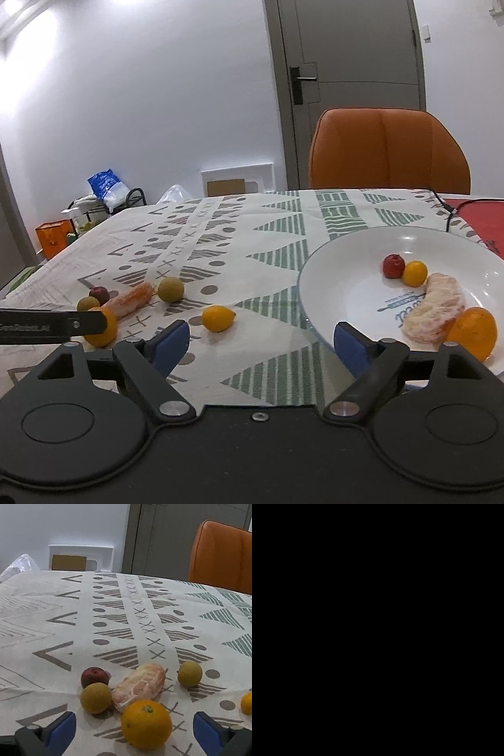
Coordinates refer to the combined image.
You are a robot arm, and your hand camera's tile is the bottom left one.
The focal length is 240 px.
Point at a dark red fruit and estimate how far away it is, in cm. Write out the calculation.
Pixel: (93, 676)
Edge pixels: (80, 678), (110, 674)
Span in pixels = sqrt((110 - 80)^2 + (678 - 674)^2) = 30 px
Actual span ≈ 2.8 cm
Depth = focal length * actual span / span in pixels = 240 * 2.8 / 30 = 22.4 cm
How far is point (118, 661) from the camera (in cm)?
25.4
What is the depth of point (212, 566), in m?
0.684
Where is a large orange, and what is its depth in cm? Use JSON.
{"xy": [146, 723], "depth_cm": 16.6}
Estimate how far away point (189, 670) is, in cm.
23.5
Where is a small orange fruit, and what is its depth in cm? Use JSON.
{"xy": [251, 703], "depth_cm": 21.4}
